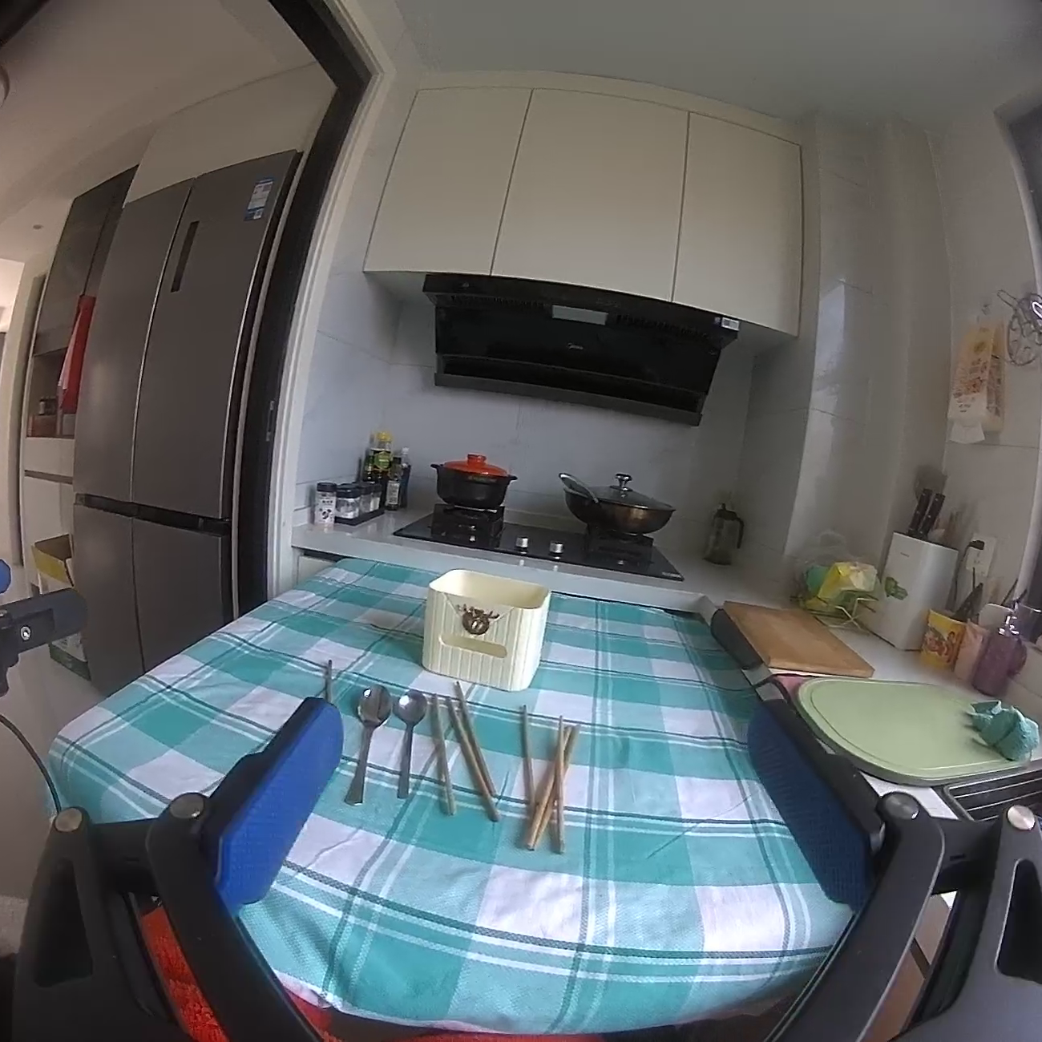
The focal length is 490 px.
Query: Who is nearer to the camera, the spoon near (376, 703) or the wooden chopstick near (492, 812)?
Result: The wooden chopstick
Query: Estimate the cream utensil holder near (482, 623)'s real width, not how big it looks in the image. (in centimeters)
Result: 17 centimeters
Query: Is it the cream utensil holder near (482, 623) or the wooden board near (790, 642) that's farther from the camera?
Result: The wooden board
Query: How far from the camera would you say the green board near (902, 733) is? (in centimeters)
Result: 49 centimeters
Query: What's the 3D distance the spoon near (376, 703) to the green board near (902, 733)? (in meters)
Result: 0.68 meters
